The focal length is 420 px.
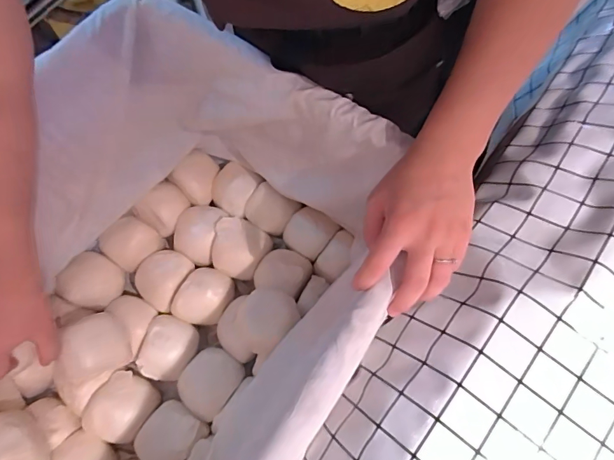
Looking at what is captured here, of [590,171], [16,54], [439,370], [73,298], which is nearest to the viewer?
[16,54]

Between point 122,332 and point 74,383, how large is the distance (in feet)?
0.31

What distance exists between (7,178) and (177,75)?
223 millimetres

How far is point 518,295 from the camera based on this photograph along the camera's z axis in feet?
1.32

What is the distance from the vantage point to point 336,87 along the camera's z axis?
0.42 metres

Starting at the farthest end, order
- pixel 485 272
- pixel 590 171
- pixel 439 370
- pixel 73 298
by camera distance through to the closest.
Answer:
1. pixel 73 298
2. pixel 590 171
3. pixel 485 272
4. pixel 439 370

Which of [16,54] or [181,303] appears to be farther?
[181,303]

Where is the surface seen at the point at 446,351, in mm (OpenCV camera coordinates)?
(135, 117, 398)

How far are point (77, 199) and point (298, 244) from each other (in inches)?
12.13

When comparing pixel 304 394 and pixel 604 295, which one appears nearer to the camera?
pixel 304 394

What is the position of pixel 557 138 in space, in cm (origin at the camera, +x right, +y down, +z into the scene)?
(32.0, -11.6, 52.5)

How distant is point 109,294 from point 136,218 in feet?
0.38

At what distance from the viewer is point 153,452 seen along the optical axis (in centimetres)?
53.4

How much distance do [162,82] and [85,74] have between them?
0.278 ft

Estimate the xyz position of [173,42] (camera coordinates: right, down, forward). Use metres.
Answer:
(-0.152, -0.213, 0.479)

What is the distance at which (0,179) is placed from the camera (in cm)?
37.5

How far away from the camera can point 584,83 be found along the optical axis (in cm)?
56.6

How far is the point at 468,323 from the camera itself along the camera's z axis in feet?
1.33

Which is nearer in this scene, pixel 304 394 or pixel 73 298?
pixel 304 394

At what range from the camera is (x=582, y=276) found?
40.7 cm

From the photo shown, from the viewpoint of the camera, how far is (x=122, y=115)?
1.713 feet

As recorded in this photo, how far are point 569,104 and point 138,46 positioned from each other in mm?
553

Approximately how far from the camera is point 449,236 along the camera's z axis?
356 mm
